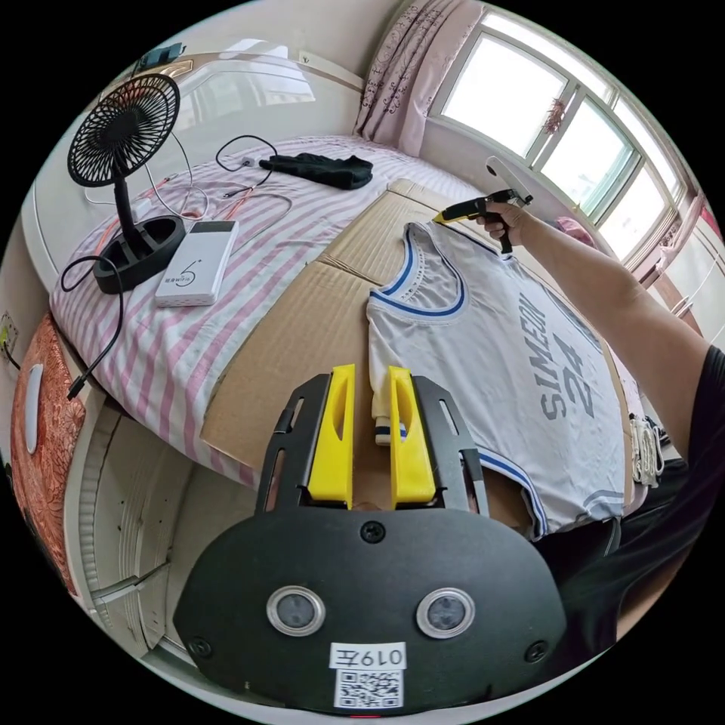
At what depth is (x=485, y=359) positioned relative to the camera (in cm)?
33.8

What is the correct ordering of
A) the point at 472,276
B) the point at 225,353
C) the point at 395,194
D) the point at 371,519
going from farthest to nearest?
the point at 395,194
the point at 472,276
the point at 225,353
the point at 371,519

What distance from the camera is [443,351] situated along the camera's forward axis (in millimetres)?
315

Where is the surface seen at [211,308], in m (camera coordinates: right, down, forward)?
(-0.239, -0.093, 0.273)

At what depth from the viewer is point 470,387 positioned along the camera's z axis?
0.300 metres

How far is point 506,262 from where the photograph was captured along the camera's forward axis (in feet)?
1.990

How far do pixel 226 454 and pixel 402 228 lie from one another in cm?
61.9

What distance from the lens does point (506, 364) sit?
0.352 metres

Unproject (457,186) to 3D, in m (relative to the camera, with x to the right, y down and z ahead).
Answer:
(0.735, -1.434, 1.220)

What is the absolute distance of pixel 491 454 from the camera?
0.802 ft

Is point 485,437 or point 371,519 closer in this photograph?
point 371,519

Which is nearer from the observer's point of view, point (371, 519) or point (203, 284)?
point (371, 519)

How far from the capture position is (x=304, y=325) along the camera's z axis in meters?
0.278

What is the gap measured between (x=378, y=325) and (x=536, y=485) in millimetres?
377

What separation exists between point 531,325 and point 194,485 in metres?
1.386

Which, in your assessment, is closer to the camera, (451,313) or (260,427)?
(260,427)

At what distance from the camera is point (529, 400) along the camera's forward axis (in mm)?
332

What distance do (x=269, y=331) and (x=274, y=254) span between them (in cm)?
20.8

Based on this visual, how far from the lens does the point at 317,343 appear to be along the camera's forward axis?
0.888 feet

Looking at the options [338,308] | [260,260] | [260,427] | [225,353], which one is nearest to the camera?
[260,427]

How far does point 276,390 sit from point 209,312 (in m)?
0.179

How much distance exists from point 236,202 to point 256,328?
472 millimetres

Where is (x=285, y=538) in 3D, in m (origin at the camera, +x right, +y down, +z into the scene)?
(-0.021, 0.046, 0.044)
